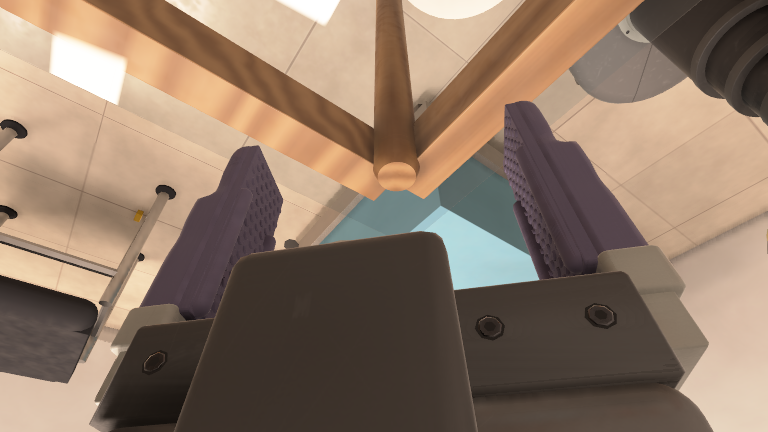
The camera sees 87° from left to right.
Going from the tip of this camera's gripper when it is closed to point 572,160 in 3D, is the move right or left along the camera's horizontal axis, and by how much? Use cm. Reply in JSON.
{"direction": "right", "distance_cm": 5.2}

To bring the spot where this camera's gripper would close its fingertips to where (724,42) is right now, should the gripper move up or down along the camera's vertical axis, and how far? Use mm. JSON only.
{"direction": "up", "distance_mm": 226}

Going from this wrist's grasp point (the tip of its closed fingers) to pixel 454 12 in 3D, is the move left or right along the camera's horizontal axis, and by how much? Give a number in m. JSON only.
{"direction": "right", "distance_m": 0.046}

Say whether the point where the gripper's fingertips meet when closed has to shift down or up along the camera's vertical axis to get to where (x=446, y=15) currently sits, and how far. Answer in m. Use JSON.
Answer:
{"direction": "up", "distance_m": 0.107}

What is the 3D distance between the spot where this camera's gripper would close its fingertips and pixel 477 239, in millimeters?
853

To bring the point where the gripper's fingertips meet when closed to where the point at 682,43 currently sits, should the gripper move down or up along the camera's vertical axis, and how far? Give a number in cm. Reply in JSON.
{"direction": "up", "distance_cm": 25.3}

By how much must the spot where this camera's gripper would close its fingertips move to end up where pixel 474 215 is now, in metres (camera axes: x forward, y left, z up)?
(0.806, -0.216, -0.022)

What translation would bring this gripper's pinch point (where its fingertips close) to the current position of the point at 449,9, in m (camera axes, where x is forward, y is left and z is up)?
(0.103, -0.042, 0.110)

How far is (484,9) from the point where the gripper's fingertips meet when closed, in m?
0.164

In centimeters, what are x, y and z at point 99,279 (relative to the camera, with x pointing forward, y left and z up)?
(190.2, 134.2, -29.9)

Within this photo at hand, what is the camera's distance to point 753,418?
1.388 m

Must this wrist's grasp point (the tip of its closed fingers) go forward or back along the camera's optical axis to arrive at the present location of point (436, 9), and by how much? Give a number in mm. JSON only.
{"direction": "forward", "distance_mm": 103}

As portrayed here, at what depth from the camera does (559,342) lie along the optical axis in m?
0.064

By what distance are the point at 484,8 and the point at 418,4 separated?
0.140 ft

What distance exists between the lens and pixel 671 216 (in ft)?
5.313

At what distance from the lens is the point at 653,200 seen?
155.4 cm

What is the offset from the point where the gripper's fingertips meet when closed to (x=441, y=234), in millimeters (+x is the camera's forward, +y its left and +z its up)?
(804, -137, -67)

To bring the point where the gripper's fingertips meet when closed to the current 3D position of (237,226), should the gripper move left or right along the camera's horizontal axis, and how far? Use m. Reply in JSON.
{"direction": "left", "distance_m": 0.044}
